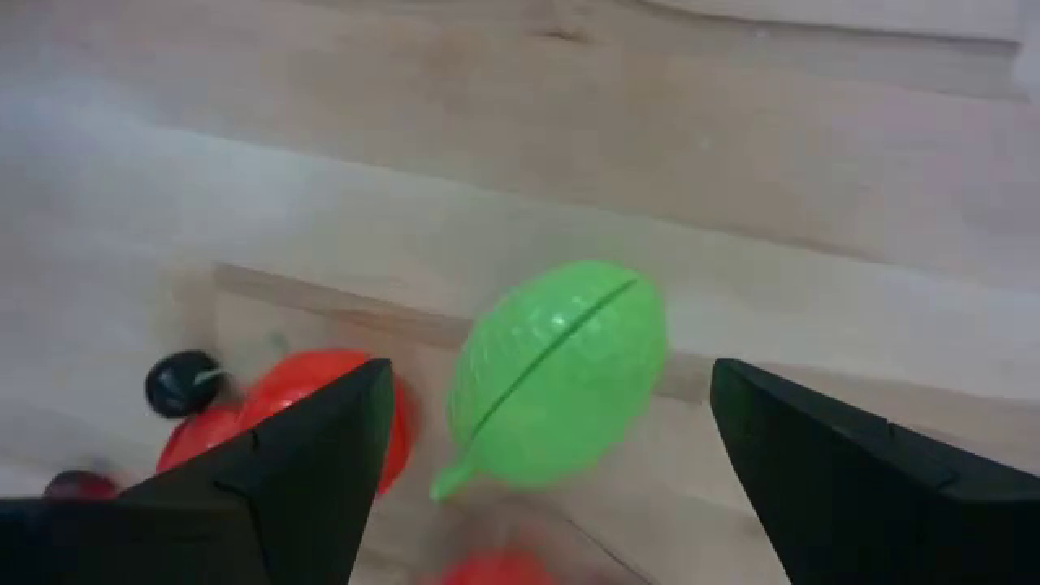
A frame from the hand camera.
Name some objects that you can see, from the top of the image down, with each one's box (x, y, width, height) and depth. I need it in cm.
green plastic lemon: [431, 262, 235, 238]; 12.5 cm
red plastic tomato: [239, 349, 174, 145]; 15.8 cm
black round fruit: [145, 349, 81, 69]; 18.8 cm
red plastic tomato: [156, 405, 83, 68]; 18.1 cm

